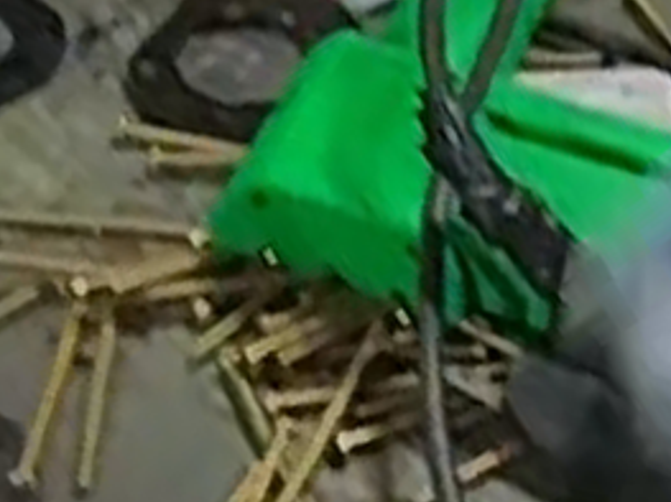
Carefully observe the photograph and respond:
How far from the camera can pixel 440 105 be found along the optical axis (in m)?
0.366

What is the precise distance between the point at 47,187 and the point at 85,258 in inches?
1.00

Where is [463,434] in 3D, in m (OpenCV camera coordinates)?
(0.026, 0.038, 0.391)

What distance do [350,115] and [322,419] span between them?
6.6cm

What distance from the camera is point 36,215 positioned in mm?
436

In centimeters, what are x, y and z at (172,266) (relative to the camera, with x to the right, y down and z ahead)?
(-3.5, 0.3, 41.6)

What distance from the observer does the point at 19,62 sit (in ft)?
1.548

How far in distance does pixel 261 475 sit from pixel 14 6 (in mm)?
162

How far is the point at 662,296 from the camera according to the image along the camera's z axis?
273 millimetres

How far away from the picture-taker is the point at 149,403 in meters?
0.402

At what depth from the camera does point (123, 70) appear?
1.549 ft

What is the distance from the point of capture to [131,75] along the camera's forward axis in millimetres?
464

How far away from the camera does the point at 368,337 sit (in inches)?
15.85

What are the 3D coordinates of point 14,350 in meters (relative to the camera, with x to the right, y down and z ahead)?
(-0.067, 0.021, 0.406)

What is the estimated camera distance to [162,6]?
0.490m

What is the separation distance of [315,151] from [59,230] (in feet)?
0.222

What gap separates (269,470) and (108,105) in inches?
4.68
